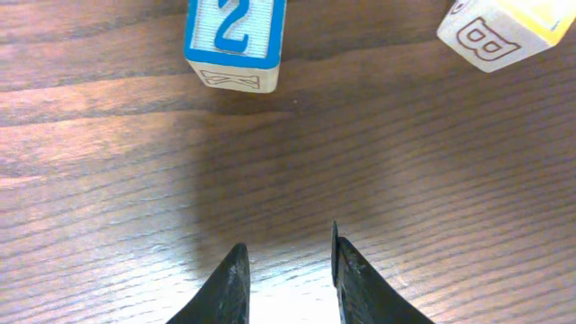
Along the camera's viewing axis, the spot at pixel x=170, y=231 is 11.7 centimeters out.
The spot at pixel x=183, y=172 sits 11.8 centimeters from the camera.
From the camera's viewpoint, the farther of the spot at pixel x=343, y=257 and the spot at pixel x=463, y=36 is the spot at pixel x=463, y=36.
